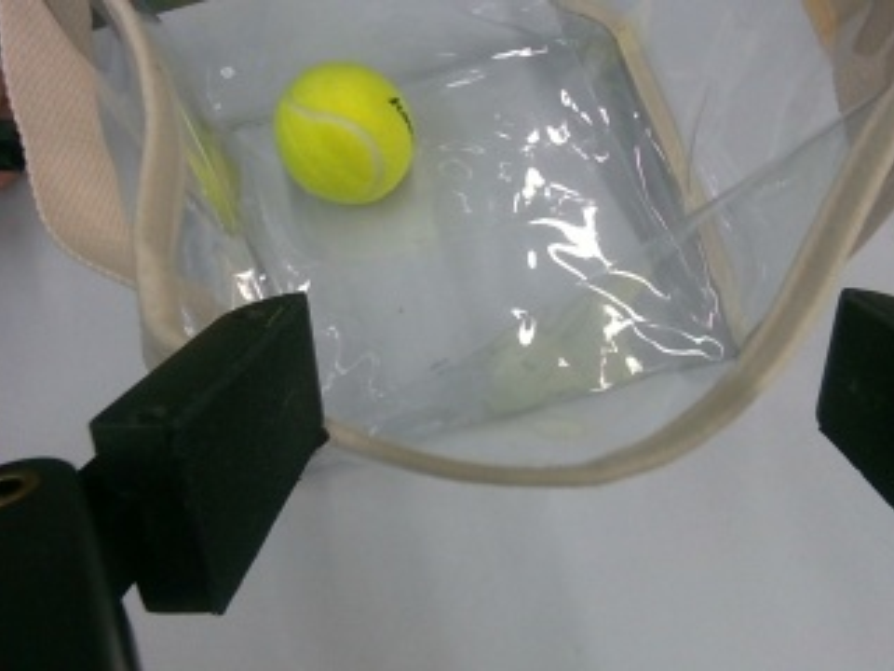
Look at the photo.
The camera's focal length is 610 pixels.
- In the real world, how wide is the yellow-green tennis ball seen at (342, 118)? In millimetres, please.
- 65 millimetres.
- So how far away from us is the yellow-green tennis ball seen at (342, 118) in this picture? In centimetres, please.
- 28.5 centimetres.
